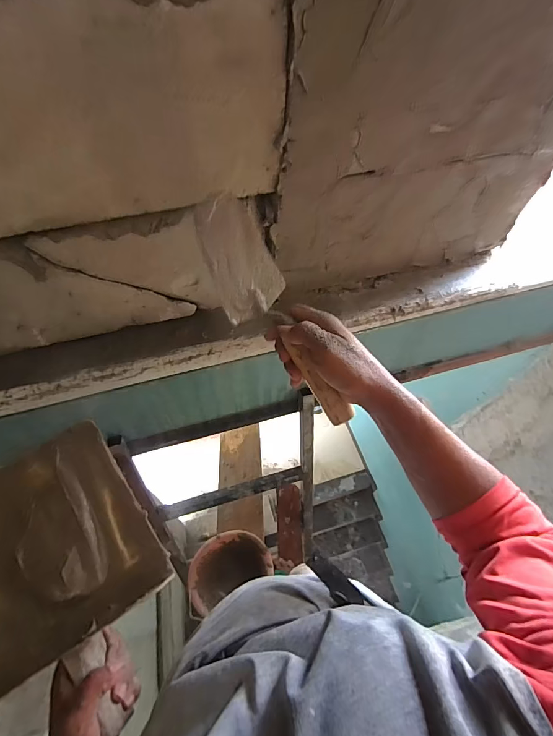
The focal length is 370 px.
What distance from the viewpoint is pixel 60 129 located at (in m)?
0.335

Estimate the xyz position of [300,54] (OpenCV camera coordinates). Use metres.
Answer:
(0.023, -0.300, 0.341)

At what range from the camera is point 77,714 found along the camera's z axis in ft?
1.184

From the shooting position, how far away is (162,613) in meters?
2.152

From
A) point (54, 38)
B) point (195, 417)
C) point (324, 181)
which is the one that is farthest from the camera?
point (195, 417)

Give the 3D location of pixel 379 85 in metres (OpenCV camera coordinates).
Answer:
(0.110, -0.304, 0.386)

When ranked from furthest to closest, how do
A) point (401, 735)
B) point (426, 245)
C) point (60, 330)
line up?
point (426, 245), point (60, 330), point (401, 735)

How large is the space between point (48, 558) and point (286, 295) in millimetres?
486

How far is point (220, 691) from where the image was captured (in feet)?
0.976

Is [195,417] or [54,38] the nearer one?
[54,38]

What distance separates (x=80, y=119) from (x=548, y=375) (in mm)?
1882

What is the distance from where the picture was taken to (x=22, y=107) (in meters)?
0.312

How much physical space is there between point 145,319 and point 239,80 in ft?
1.179

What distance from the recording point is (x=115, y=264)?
0.477 metres

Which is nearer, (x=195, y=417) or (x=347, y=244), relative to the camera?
(x=347, y=244)

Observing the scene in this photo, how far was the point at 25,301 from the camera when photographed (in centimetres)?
48.2

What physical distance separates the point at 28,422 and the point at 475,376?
6.926 ft

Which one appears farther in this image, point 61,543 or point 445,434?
point 61,543

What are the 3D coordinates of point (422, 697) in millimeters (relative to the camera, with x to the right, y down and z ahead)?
(87, 197, 224)

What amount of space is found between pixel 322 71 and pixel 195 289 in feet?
1.039

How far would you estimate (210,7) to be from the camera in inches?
11.65

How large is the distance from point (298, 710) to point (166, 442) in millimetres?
863

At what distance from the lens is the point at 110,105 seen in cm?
33.3
